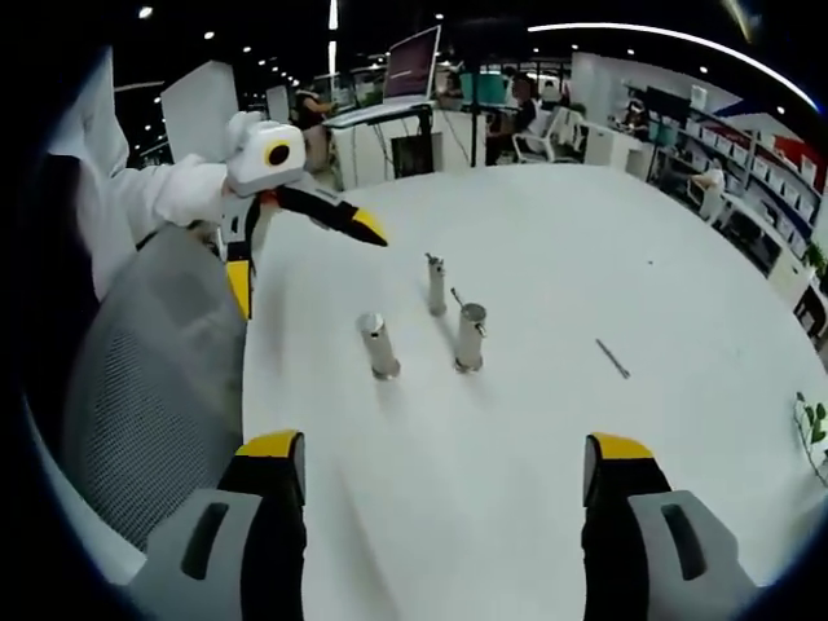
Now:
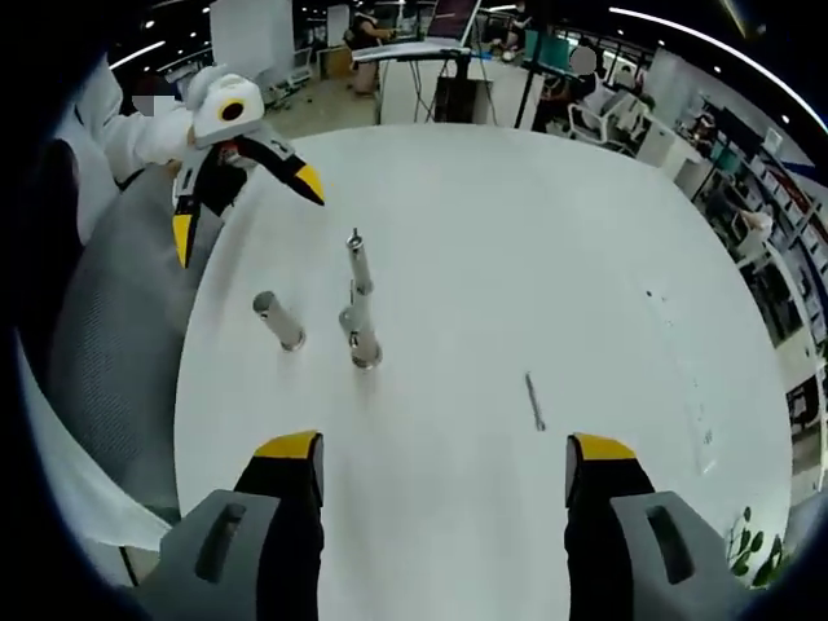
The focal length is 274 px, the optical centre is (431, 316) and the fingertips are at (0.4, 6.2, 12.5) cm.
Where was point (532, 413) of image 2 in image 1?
[614, 366]
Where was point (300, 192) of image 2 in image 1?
[357, 236]
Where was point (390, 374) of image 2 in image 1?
[494, 372]
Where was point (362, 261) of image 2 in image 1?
[441, 281]
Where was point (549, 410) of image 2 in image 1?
[627, 361]
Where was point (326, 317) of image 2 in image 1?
[411, 342]
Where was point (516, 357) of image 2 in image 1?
[584, 331]
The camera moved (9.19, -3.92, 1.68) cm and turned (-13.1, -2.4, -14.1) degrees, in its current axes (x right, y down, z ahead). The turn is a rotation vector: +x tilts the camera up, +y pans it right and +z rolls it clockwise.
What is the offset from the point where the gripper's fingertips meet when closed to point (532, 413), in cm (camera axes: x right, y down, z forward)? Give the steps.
In image 1: (614, 366)
Lens distortion: too large to triangulate
Estimated depth ≈ 20.8 cm
Right of the camera ≈ 8.4 cm
Down from the camera ≈ 8.2 cm
Offset = (right, down, depth) - fingertips = (8.4, 8.2, 20.8) - (0.4, 6.2, 12.5) = (8.0, 2.0, 8.3) cm
Would closing now pinch that exact spot? no
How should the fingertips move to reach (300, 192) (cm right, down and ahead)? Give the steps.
In image 1: (357, 236)
Lens distortion: too large to triangulate
Estimated depth ≈ 23.7 cm
Right of the camera ≈ -13.3 cm
Down from the camera ≈ -12.7 cm
Offset = (right, down, depth) - fingertips = (-13.3, -12.7, 23.7) - (0.4, 6.2, 12.5) = (-13.7, -18.9, 11.2) cm
Would closing now pinch that exact spot? no
